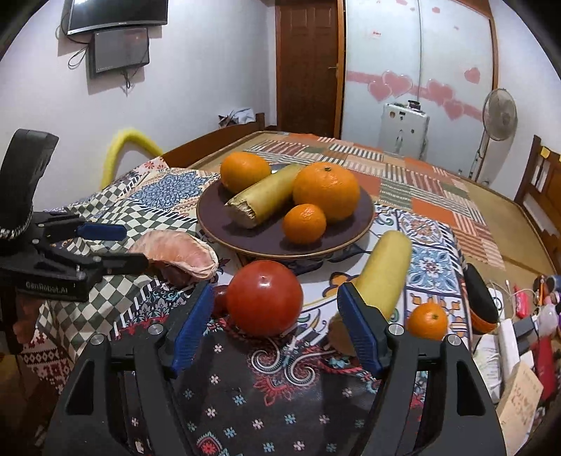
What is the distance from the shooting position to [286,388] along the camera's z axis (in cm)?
10.7

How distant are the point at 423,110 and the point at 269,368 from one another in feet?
7.092

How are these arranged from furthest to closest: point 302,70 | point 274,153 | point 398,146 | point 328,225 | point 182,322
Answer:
point 302,70, point 398,146, point 274,153, point 328,225, point 182,322

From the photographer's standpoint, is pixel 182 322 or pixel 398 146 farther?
pixel 398 146

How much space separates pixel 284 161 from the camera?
0.883 meters

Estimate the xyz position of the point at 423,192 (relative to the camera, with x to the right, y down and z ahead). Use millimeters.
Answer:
(589, -160, 702)

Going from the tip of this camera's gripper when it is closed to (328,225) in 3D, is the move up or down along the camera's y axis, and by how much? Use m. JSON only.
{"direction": "up", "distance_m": 0.044}

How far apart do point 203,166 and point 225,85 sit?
139.1cm

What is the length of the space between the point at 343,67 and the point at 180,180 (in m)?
1.916

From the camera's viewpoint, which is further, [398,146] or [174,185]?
[398,146]

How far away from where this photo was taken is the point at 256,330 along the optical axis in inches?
4.65

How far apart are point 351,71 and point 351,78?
2.75 inches

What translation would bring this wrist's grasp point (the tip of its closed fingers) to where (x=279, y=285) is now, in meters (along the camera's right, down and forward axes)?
(0.002, -0.008, -0.010)

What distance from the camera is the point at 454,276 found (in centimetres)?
16.3

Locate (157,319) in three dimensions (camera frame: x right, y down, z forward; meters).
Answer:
(-0.090, 0.067, 0.140)

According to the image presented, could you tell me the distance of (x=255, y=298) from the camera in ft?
0.378

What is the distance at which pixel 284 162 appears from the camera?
0.876 meters

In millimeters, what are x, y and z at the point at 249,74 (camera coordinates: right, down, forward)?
(-273, -1776, 1953)

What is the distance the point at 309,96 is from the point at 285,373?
2840mm

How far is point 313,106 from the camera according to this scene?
7.684ft

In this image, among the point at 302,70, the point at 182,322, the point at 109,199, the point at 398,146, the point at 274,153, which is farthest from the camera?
the point at 302,70

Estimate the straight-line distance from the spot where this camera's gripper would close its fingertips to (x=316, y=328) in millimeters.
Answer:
44

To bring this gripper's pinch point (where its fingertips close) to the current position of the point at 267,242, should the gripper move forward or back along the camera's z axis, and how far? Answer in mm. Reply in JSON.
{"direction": "forward", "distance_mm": 66}

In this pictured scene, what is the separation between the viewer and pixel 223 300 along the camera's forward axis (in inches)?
5.74

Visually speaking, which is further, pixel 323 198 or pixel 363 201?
pixel 363 201

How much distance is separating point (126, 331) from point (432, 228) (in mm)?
346

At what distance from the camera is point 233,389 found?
0.104 metres
